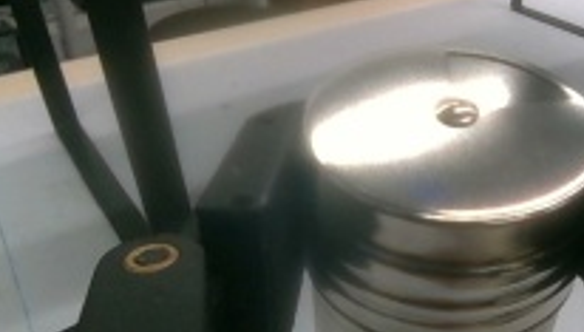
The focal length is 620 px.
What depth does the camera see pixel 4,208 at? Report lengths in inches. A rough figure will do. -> 13
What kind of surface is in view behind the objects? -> It is a pale, whitish flat surface with a light tan edge.
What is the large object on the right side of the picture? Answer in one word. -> Canister
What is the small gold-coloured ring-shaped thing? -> It is a round metal ring set around a hole in a black part.
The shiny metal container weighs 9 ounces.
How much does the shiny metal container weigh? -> It weighs 9 ounces.
